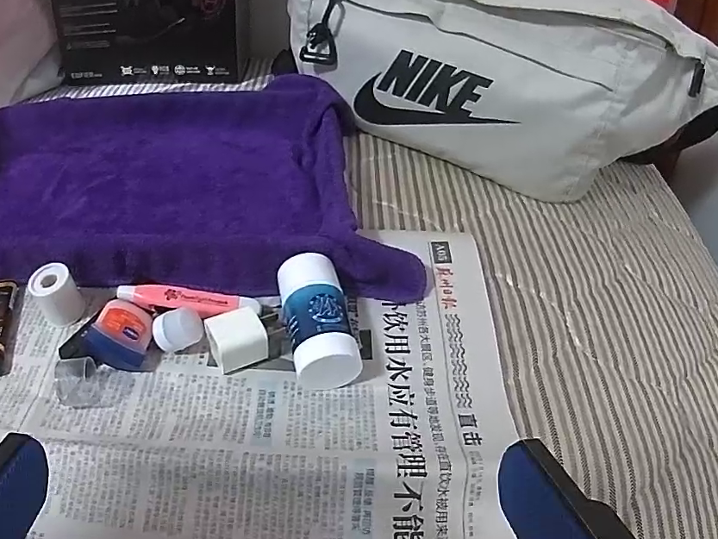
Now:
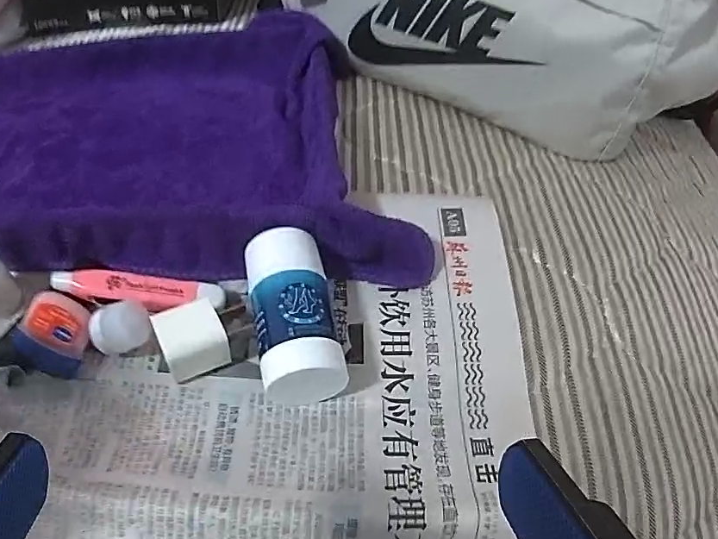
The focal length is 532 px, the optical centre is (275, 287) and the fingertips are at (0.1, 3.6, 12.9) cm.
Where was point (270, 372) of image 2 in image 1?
[302, 360]
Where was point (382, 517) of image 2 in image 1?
[392, 469]
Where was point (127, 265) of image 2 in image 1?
[177, 282]
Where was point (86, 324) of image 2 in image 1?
[150, 326]
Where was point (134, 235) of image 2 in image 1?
[183, 259]
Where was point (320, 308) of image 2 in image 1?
[340, 312]
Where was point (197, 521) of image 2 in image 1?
[248, 473]
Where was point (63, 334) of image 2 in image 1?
[131, 333]
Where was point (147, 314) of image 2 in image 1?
[200, 318]
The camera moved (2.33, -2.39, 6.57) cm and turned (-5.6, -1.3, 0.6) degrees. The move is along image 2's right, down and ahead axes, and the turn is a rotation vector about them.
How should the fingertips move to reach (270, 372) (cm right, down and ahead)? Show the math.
Match in image 1: (302, 360)
Lens distortion: small
Without the rotation = (302, 360) rotated by (5.6, 1.3, -0.6) degrees = (314, 307)
Shift in y = 307 - 372 = -65 px
Pixels from centre = 307 - 287 = 20 px
Depth = (focal length * move down - pixels from centre * move ahead) / shift = (532 * (-2.39) - 20 * 6.57) / (-65) = (-1271.48 - 131.4) / (-65) = -1402.88 / (-65) = 21.6 cm
Right of the camera = (x - centre x) * depth / focal length = (270 - 275) * 21.6 / 532 = -0.2 cm
Down from the camera = (y - centre y) * depth / focal length = (372 - 287) * 21.6 / 532 = 3.5 cm
Offset = (right, down, depth) - fingertips = (-0.2, 3.5, 21.6) - (0.1, 3.6, 12.9) = (-0.3, -0.1, 8.7) cm
Between the fingers? no
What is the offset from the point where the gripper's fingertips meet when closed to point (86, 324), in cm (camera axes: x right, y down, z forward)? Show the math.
Match in image 1: (150, 326)
Lens distortion: too large to triangulate
Estimated depth ≈ 24.1 cm
Right of the camera ≈ -9.0 cm
Down from the camera ≈ 1.8 cm
Offset = (right, down, depth) - fingertips = (-9.0, 1.8, 24.1) - (0.1, 3.6, 12.9) = (-9.1, -1.8, 11.2) cm
Between the fingers? no
